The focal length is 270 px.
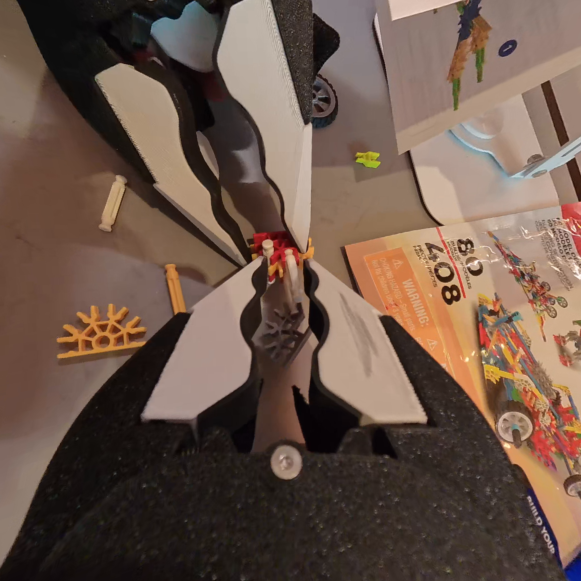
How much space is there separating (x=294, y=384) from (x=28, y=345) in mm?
137

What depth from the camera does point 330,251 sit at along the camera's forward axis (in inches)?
7.44

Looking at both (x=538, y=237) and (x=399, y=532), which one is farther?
(x=538, y=237)

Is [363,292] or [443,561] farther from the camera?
[363,292]

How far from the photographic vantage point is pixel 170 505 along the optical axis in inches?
1.79

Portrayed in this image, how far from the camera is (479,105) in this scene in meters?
0.135

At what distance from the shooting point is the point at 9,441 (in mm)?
121

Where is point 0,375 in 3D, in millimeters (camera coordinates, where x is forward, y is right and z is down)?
(124, -134, 39)

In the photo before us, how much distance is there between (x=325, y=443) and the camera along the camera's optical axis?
0.160 m

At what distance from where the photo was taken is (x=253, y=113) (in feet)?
0.354

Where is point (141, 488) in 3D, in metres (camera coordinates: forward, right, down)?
(0.047, -0.026, 0.035)

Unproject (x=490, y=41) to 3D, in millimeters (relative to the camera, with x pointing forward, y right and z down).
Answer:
(133, 98, -123)

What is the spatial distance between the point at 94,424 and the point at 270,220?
0.480 ft

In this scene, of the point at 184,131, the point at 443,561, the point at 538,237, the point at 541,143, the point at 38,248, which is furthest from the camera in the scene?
the point at 541,143

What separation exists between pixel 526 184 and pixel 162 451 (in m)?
0.353

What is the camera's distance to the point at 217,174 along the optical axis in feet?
0.540

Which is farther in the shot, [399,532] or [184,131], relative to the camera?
[184,131]

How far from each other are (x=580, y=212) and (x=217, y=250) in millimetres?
356

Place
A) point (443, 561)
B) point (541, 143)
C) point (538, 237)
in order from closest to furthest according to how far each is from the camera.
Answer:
1. point (443, 561)
2. point (538, 237)
3. point (541, 143)

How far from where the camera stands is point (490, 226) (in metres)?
0.233

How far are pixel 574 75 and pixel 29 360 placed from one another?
23.70 inches

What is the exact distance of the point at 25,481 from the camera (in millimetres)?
119

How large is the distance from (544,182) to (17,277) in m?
0.423
